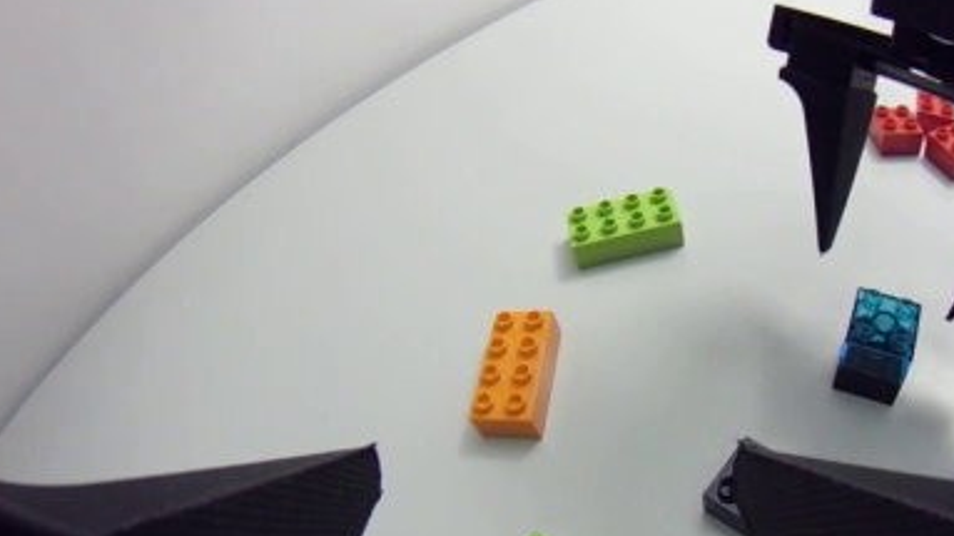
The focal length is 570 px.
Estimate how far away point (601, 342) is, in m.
0.291
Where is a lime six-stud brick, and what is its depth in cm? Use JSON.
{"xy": [631, 228], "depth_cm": 31.0}
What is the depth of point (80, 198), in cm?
42.7
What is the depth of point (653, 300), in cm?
29.9
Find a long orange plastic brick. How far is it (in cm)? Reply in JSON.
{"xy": [509, 407], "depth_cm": 25.3}
